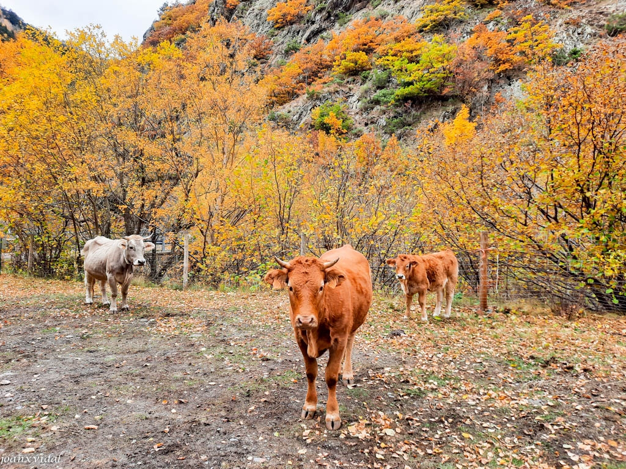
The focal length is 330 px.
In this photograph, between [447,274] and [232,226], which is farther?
[232,226]

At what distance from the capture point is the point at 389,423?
12.0 feet

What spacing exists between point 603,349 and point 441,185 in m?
6.18

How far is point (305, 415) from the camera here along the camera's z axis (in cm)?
367

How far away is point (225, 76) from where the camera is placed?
14672 mm

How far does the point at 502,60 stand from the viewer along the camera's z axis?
3744cm

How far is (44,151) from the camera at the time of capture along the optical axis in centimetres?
1384

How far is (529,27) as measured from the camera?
34344mm

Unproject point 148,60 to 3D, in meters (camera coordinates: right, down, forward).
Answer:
(-7.72, -8.17, 15.35)

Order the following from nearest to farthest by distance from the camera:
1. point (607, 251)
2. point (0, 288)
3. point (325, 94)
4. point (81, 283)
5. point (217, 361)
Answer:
point (217, 361)
point (607, 251)
point (0, 288)
point (81, 283)
point (325, 94)

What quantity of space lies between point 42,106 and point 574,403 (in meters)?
18.8

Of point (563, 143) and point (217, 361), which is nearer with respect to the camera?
point (217, 361)

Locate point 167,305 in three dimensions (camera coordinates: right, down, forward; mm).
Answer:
(-4354, 2109, 9789)

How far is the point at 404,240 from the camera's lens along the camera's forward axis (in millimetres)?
11914

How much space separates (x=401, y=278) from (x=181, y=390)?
218 inches

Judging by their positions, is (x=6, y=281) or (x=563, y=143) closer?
(x=563, y=143)

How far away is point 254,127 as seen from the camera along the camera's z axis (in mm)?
15047

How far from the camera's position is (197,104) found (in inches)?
573

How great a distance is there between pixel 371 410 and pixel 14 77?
77.7 feet

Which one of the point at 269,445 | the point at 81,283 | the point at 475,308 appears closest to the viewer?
the point at 269,445

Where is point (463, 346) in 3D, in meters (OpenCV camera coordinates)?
(2.88, 2.16, 6.30)

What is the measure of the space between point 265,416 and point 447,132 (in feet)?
62.0

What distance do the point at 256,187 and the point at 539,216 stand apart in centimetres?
949
